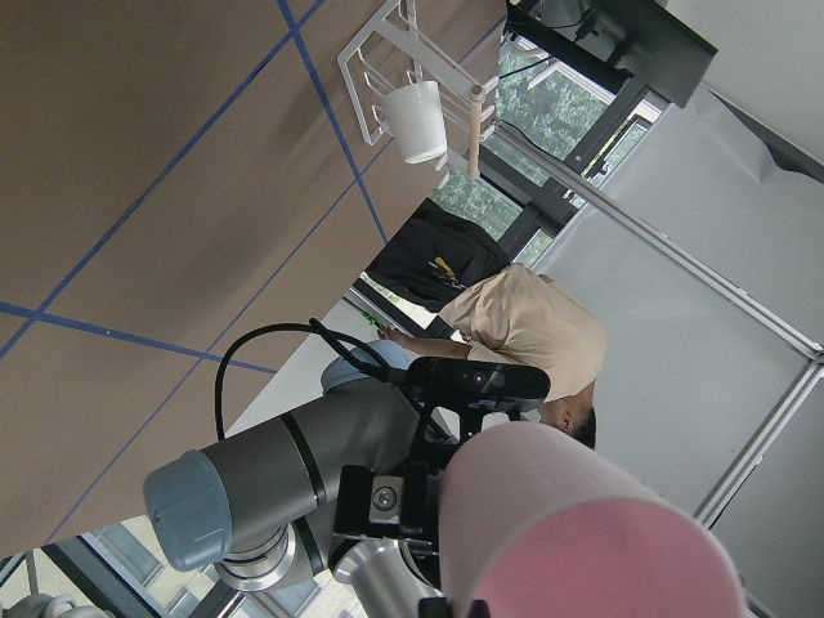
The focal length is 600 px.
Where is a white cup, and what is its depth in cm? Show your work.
Location: (410, 108)
Opposite edges: (406, 87), (426, 160)
Size in pixels = √((426 − 406)² + (160 − 87)²) = 76 px
Real size ≈ 8.8 cm
Depth = focal length × real size ÷ size in pixels = 600 × 8.8 ÷ 76 = 69.5 cm
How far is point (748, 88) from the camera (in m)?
2.591
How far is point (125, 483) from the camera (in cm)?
107.7
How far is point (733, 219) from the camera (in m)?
2.774
